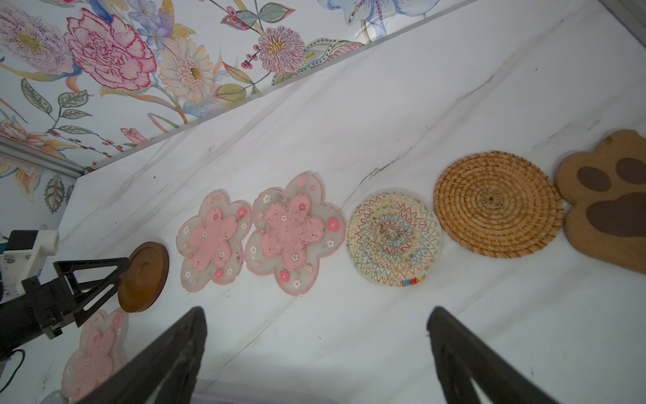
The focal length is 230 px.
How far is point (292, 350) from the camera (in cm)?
26.4
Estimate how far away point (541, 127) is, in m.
0.243
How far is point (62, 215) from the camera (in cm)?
65.4
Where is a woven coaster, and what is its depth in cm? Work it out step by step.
Pixel: (499, 205)
Edges: (490, 152), (506, 257)
Apparent size = √((506 - 490)² + (257 - 152)²) = 106 px
Real size ≈ 10.5 cm
Depth = focal length × real size / apparent size = 230 × 10.5 / 106 = 22.8 cm
